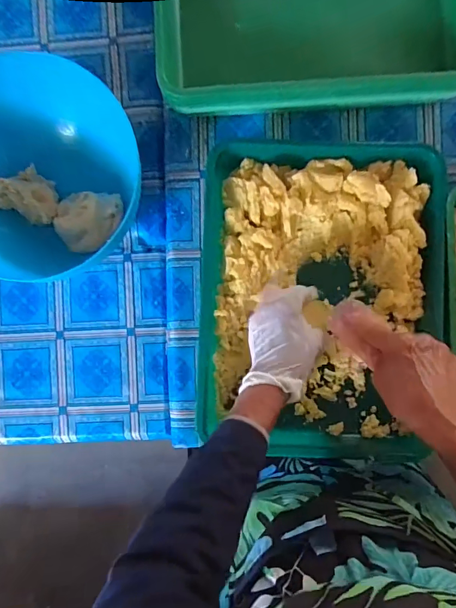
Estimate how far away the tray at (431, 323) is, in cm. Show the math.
Edges: (322, 144), (322, 457)
Actual span: about 36.8 cm
Span in the image = 457 - 144 = 313 px
Focal length: about 410 px
Depth = focal length * actual span / span in the image = 410 * 36.8 / 313 = 48.2 cm
